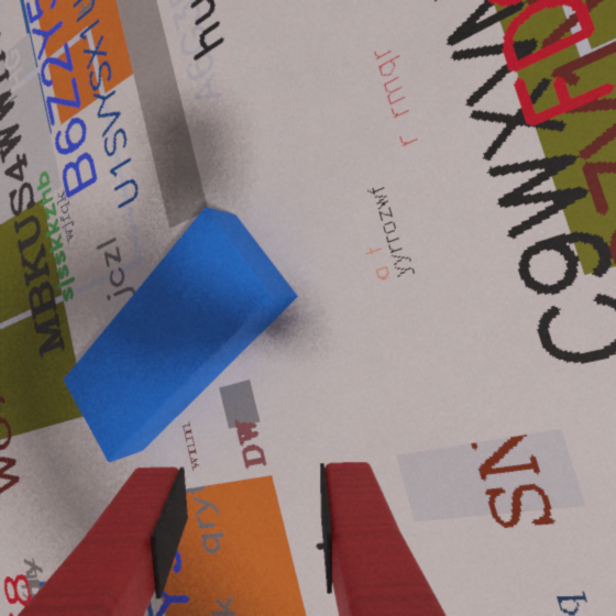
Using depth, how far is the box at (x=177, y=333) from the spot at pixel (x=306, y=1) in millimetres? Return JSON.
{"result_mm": 153}
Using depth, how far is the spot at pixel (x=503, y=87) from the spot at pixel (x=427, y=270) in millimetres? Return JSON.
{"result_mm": 69}
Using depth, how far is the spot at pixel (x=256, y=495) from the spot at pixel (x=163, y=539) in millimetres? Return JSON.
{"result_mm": 149}
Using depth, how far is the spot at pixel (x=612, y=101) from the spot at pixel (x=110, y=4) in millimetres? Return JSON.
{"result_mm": 249}
